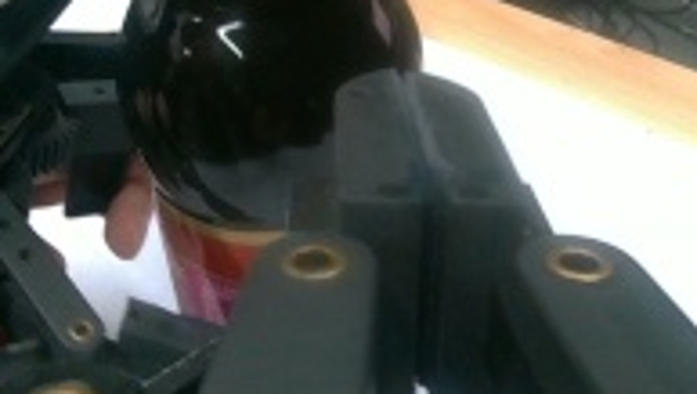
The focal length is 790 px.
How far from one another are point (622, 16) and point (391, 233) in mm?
1929

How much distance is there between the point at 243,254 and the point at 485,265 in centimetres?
8.9

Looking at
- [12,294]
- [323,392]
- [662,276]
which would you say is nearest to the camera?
[323,392]

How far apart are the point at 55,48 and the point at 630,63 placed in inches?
14.26

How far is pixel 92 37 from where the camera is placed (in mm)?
231

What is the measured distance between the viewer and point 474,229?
79 millimetres

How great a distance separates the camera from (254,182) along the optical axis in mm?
151

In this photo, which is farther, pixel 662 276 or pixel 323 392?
pixel 662 276

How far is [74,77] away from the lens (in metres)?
0.223

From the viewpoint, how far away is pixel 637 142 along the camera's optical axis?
0.388m

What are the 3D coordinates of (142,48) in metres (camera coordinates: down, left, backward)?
(-0.029, 0.040, -0.150)

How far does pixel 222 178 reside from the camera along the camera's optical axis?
151 mm

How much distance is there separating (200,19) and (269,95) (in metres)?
0.019

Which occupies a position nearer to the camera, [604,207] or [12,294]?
[12,294]

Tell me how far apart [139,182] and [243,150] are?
0.345ft

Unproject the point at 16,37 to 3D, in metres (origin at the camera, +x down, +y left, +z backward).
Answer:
(-0.035, 0.074, -0.171)

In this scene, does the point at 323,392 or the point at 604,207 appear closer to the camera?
the point at 323,392

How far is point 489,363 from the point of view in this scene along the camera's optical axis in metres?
0.084

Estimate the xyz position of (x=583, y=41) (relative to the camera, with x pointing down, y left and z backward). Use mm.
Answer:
(-100, -149, -495)

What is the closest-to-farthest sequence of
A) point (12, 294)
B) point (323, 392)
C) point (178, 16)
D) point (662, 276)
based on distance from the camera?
point (323, 392) → point (178, 16) → point (12, 294) → point (662, 276)

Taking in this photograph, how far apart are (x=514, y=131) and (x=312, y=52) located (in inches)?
10.67

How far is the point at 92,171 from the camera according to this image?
0.227 m

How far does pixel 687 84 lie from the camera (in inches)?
17.95
